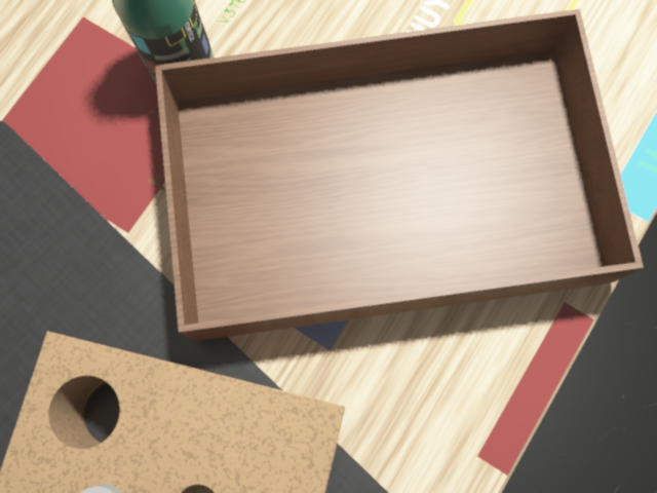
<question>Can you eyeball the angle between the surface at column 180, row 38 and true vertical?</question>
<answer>about 0 degrees</answer>
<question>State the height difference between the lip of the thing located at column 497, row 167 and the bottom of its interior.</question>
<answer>about 2 inches</answer>
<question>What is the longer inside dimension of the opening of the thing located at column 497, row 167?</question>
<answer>about 10 inches</answer>
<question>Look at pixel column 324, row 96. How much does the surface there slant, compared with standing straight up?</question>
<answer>about 90 degrees</answer>
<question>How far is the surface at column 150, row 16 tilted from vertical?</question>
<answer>about 22 degrees</answer>
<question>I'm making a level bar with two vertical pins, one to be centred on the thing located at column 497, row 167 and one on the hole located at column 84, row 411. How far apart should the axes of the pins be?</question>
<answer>about 9 inches</answer>
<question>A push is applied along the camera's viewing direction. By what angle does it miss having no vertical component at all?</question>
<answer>about 76 degrees</answer>
